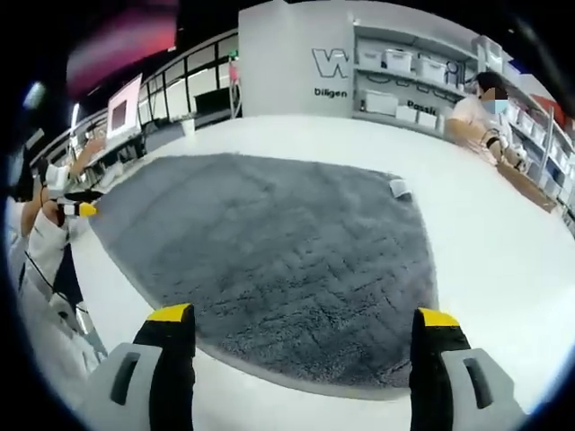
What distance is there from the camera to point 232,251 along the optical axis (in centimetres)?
17.4

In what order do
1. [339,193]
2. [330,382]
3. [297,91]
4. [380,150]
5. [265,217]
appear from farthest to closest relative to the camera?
[297,91] > [380,150] > [339,193] > [265,217] > [330,382]

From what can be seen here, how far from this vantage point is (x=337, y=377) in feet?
0.29

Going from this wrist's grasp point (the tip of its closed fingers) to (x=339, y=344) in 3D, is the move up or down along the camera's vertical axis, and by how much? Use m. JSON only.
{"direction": "down", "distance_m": 0.026}

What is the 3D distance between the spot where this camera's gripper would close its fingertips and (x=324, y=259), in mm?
45

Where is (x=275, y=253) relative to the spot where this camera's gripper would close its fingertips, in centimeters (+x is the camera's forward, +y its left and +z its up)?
(4.5, 3.2, 2.7)

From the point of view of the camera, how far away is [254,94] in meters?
2.39

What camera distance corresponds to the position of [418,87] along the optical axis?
1.65 metres

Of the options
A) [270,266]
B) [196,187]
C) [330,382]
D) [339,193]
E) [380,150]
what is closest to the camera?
[330,382]

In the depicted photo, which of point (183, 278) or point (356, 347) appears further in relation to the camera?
point (183, 278)

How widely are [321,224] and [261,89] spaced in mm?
2999

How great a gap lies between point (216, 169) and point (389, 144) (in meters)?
0.50

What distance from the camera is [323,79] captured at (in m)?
2.07

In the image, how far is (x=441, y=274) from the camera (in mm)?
145

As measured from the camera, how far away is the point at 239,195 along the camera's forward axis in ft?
0.85

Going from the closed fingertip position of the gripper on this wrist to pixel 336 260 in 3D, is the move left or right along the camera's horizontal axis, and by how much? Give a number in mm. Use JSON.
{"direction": "right", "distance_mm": 23}

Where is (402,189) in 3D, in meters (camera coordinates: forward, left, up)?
(0.242, -0.152, 0.050)

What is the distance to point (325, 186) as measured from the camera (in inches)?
10.64

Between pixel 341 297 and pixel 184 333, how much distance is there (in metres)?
0.11

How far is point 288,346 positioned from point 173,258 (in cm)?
14.5

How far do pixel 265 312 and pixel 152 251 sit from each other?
157 mm

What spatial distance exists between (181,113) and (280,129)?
4.81m

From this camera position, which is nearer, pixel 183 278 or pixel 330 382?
pixel 330 382

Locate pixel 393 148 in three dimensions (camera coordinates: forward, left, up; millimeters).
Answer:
(466, -271, 214)

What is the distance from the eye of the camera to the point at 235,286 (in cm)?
14.4

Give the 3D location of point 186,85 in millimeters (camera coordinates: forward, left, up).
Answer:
(3046, 2682, 3301)
